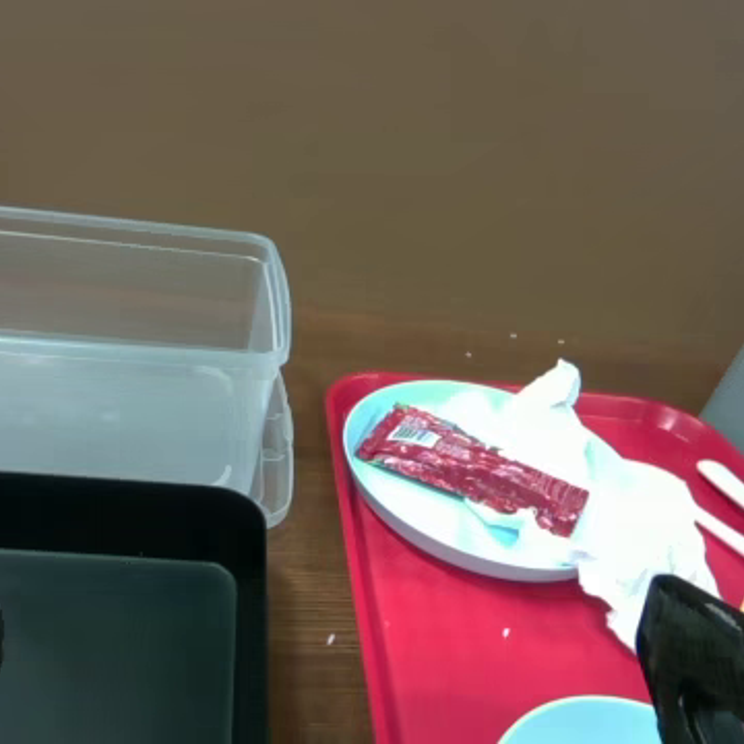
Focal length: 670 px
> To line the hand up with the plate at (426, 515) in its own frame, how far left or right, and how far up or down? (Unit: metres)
right by 0.061, then down by 0.170
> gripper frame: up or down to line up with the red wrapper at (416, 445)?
down
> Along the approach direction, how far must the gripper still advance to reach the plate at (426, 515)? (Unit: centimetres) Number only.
23.9
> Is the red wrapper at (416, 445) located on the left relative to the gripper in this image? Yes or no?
No
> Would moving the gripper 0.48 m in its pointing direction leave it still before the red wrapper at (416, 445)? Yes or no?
No
